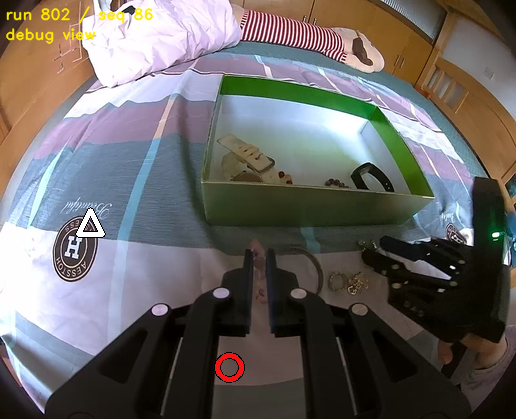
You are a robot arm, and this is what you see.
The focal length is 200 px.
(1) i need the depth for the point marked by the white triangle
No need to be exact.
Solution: 0.17 m
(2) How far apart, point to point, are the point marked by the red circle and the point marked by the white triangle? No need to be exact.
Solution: 0.21 m
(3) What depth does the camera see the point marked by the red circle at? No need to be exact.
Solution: 0.13 m
